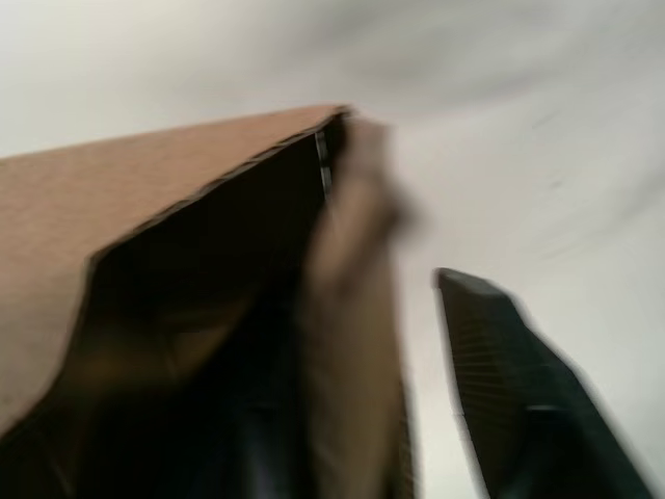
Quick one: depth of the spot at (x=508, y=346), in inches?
Around 2.6 in.
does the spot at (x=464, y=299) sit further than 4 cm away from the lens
Yes
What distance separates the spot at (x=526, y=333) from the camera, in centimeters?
Close to 6.9 cm.
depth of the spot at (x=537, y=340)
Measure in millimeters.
That's 68 mm.
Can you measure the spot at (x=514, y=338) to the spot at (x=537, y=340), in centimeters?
0.4 cm
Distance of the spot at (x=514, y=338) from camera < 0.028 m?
No
